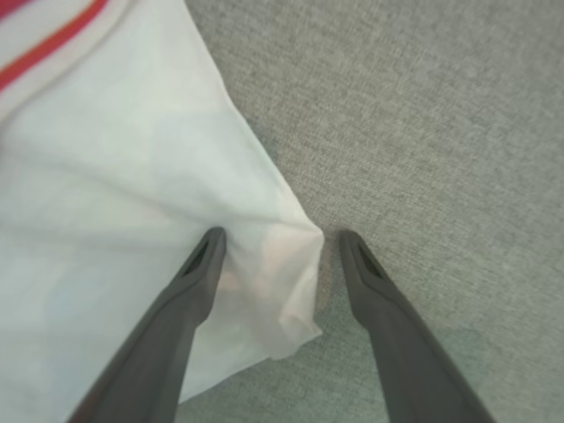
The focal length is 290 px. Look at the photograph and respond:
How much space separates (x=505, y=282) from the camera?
0.349ft

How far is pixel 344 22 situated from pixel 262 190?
0.054 metres

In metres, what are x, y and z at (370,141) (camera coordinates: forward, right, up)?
(0.090, 0.027, 0.022)

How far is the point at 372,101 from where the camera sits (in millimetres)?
88

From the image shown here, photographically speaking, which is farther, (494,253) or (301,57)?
(494,253)

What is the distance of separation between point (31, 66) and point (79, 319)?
0.077 meters

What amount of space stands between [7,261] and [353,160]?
0.113 meters

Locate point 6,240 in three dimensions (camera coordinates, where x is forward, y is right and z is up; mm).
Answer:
(83, -85, -9)

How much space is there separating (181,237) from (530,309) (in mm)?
131

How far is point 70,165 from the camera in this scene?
3.11 inches

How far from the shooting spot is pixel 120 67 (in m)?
0.076

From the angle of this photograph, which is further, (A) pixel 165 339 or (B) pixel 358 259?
(B) pixel 358 259

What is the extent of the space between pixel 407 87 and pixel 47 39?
0.101 metres

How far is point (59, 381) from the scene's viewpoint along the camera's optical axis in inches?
3.77

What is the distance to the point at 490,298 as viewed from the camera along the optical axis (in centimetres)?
10.7

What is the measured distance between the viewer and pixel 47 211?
8.2 cm

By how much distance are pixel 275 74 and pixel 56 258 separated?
0.289 feet

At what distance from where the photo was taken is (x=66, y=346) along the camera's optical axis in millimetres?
94

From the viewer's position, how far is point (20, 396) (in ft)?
0.312

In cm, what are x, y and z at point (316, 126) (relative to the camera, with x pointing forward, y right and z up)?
(8.7, 1.0, 2.6)
